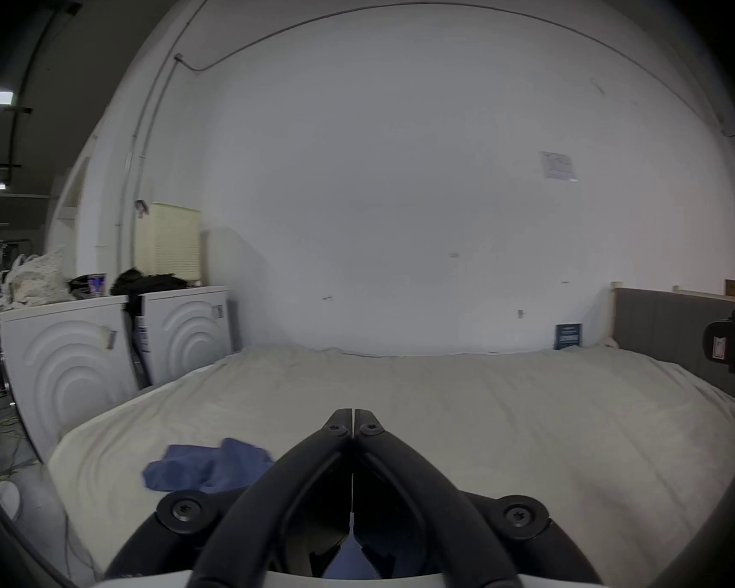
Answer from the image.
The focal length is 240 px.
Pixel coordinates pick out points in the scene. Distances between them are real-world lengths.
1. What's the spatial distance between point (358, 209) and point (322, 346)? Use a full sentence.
The vector from point (358, 209) to point (322, 346) has a length of 74.0 cm.
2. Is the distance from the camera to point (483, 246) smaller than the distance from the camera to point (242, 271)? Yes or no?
yes
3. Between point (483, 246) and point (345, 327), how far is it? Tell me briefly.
Point (345, 327) and point (483, 246) sit about 78.8 cm from each other.
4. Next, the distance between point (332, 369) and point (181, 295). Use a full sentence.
The segment joining point (332, 369) and point (181, 295) has a length of 78.0 cm.
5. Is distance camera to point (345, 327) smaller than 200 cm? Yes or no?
yes
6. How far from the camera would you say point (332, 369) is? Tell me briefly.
Looking through the camera, point (332, 369) is about 88.1 cm away.
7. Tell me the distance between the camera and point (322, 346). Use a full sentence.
From the viewpoint of this photo, point (322, 346) is 125.9 cm away.
